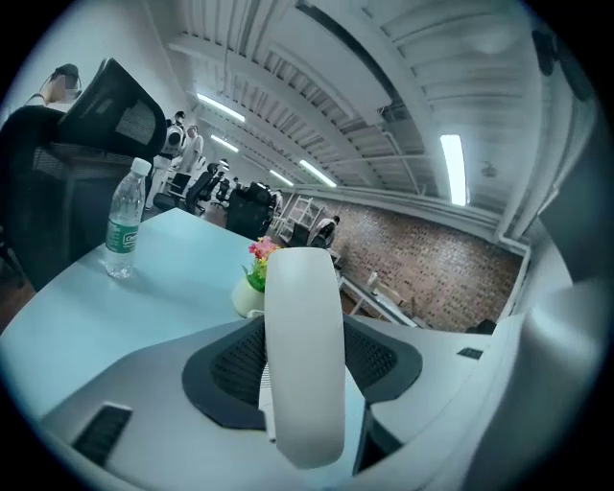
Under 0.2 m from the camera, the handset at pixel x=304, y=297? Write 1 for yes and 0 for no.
1
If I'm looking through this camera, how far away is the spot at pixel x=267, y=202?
1.42 m
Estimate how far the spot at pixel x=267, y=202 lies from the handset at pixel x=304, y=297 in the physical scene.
1.46 m
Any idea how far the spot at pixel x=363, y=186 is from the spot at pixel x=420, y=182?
1.86 m
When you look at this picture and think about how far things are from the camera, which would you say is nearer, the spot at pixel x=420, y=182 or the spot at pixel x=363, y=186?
the spot at pixel x=420, y=182
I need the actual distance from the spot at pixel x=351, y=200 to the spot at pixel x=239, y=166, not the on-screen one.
4.04 m
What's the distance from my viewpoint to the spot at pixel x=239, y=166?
4.54 m
